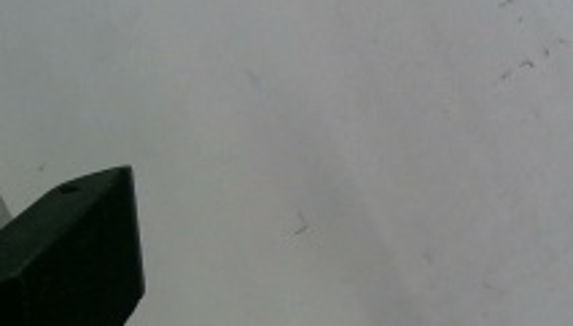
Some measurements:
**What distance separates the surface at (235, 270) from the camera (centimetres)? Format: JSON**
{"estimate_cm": 24.2}

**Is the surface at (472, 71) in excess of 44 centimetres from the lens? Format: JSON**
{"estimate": false}

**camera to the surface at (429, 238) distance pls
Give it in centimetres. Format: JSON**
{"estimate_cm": 23.9}

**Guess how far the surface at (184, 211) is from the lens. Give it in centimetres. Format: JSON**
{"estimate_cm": 24.4}

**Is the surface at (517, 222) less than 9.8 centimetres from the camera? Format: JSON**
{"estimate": false}

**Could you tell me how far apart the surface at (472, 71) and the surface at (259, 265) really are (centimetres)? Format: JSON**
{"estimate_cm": 12.0}

